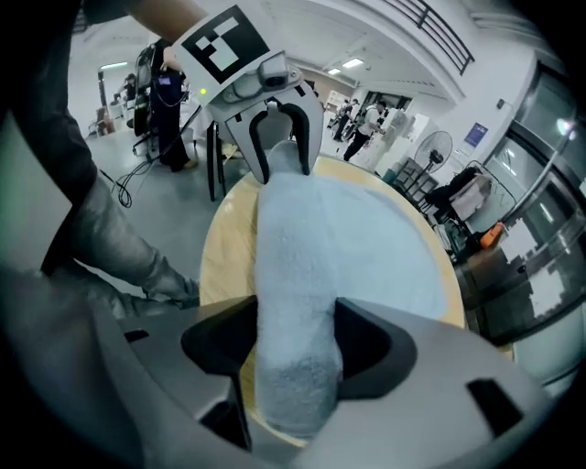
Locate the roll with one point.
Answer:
[296,274]

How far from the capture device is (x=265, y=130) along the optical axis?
2.186ft

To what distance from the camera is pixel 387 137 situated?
102.30 inches

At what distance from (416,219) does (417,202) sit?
284.7cm

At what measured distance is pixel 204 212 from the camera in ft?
3.271

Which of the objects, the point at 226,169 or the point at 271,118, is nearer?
the point at 271,118

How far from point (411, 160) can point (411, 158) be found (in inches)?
2.19

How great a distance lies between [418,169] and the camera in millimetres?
2037

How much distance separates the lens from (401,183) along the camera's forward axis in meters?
2.601

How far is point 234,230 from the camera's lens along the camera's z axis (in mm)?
144

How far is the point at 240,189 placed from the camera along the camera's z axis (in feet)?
0.595

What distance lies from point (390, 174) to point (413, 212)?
294.3cm

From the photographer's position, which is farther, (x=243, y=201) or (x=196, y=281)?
(x=196, y=281)

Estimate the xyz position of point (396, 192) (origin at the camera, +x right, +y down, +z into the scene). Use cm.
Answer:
(34.0, -13.2, 40.7)

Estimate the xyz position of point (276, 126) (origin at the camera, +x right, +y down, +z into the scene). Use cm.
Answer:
(-11.8, -58.1, 65.5)

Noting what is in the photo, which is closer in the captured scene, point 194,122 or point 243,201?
point 243,201

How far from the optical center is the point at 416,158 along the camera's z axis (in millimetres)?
1928

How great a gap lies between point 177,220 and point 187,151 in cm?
116.1
